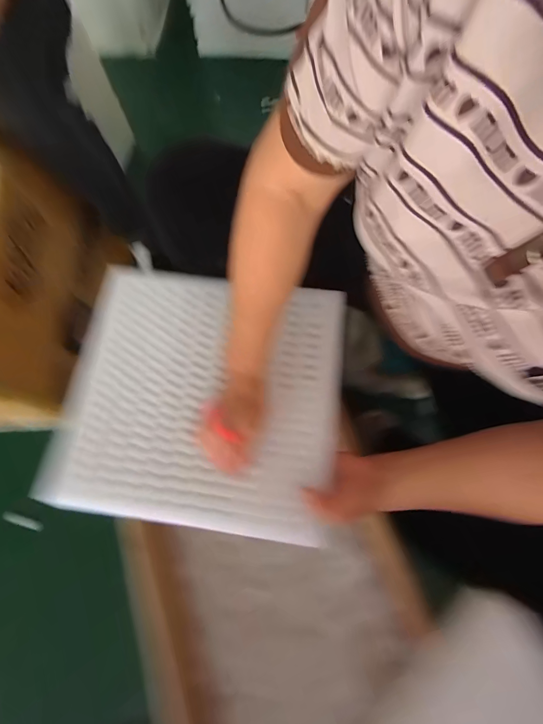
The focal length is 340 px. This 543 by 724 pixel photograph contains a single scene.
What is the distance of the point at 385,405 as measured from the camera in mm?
719

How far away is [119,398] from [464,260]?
418 millimetres

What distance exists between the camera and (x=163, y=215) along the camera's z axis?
0.494m

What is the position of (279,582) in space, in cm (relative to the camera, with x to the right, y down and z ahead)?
(1.1, 33.5, 51.1)

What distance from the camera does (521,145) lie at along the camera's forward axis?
0.168m

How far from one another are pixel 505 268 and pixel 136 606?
57.7 centimetres

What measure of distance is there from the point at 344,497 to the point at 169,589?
30.1 centimetres

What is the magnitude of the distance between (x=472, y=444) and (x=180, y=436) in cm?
35.1

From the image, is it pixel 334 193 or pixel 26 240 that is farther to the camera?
pixel 26 240

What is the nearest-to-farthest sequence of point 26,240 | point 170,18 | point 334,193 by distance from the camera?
point 334,193, point 26,240, point 170,18

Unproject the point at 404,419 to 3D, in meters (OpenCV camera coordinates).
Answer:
(0.271, 0.117, 0.684)

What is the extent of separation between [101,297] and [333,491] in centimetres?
41.1

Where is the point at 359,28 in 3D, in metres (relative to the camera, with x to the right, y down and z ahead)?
(0.048, -0.183, 0.184)

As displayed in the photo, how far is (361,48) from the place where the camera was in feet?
0.623

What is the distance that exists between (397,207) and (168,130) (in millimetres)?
1288

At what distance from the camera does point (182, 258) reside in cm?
52.6

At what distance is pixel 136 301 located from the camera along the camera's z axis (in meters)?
0.484

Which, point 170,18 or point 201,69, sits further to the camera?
point 201,69

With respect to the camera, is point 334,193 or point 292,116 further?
point 334,193

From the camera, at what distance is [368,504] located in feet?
1.265

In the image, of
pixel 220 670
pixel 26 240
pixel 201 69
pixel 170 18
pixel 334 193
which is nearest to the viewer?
pixel 334 193

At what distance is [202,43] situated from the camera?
3.382 ft

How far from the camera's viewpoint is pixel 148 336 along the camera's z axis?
0.475m
